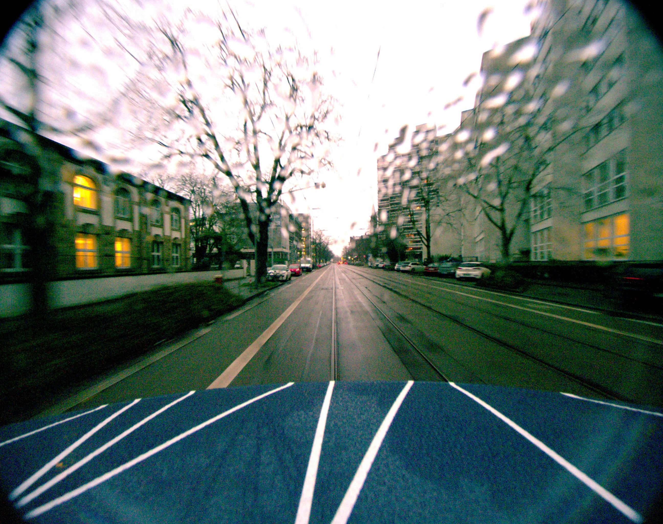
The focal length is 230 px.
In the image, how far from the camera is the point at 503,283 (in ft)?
41.4

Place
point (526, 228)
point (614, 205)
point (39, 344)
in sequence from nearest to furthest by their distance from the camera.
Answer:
point (39, 344)
point (614, 205)
point (526, 228)

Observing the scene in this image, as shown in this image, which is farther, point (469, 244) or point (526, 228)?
point (469, 244)

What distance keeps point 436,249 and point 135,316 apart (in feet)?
158

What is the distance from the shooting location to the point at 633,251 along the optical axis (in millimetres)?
13302

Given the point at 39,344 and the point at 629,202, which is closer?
the point at 39,344

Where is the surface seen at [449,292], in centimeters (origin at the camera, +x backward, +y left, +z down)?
(-1228, -613, 146)

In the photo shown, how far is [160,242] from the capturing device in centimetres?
2007

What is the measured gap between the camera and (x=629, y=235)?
1337 cm

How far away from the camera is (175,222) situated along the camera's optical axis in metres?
22.8

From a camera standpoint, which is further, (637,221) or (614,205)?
(614,205)

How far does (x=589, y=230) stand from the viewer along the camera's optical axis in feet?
59.1

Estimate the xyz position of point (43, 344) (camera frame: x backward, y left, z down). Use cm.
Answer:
(-385, 479, 132)

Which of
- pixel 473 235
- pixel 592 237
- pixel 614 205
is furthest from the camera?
pixel 473 235

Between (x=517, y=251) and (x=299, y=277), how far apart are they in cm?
2474

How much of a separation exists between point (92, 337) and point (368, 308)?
7.14 metres

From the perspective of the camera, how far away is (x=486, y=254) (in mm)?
27335

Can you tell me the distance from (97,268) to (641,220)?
32575mm

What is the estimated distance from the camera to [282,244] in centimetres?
7324

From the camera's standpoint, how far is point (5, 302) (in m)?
6.29

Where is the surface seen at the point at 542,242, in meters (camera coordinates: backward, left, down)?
(-25.06, -22.53, -2.36)

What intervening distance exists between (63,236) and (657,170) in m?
32.8

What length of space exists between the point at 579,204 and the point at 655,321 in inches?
669
